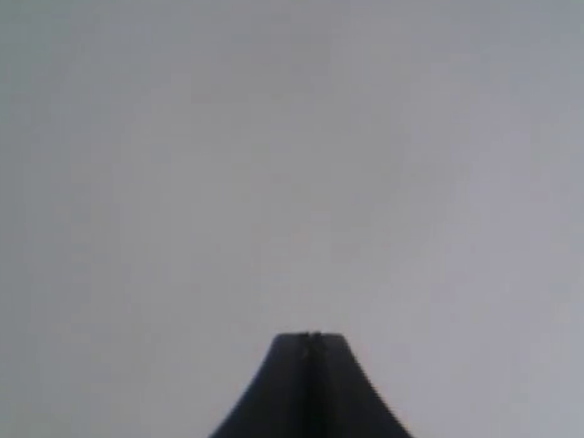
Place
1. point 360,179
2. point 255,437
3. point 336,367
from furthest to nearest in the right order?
point 360,179 → point 336,367 → point 255,437

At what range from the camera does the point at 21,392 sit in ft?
1.84

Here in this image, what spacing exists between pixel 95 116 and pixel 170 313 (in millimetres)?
186

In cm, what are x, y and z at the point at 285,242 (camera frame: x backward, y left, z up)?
(-54.3, 0.6, -2.1)

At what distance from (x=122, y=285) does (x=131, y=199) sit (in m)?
0.08

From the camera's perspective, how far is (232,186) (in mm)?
544

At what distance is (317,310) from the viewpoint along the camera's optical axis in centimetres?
54.5

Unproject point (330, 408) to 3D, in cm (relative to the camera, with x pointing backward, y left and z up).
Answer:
(-8.9, -0.6, -2.7)

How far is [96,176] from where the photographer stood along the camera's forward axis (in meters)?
0.55

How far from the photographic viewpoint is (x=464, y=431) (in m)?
0.54

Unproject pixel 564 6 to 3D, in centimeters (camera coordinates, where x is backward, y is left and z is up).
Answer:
(-52.2, -23.3, 18.1)

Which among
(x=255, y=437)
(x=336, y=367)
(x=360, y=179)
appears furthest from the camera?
(x=360, y=179)

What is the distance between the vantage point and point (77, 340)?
55.8 centimetres

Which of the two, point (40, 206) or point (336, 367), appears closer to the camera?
point (336, 367)

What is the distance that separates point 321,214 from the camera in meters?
0.54

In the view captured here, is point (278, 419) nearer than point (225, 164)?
Yes

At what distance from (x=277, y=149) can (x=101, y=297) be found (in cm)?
20.5

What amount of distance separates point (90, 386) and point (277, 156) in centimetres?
26.5

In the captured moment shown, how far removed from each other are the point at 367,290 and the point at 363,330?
1.41 inches

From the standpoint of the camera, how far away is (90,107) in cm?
54.7

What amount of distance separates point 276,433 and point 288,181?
1.520ft

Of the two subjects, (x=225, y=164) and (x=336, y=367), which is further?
(x=225, y=164)

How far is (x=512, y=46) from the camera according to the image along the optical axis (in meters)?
0.53
